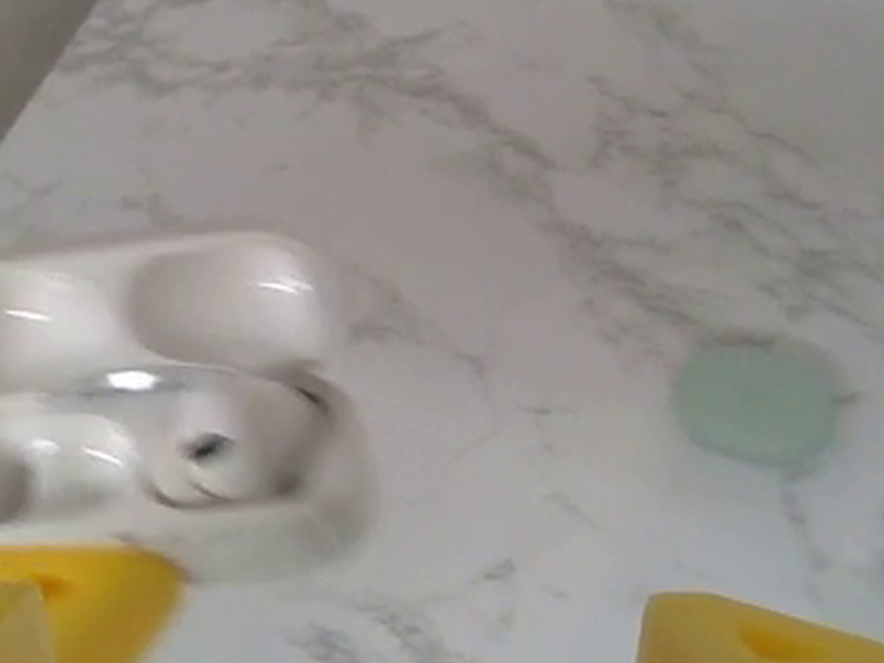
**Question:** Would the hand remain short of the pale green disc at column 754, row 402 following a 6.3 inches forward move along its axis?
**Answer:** yep

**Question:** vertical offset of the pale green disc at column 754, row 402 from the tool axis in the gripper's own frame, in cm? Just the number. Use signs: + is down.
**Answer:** 18.5

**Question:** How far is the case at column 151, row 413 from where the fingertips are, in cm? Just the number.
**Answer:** 5.9

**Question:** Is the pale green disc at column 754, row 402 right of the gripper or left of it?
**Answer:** right

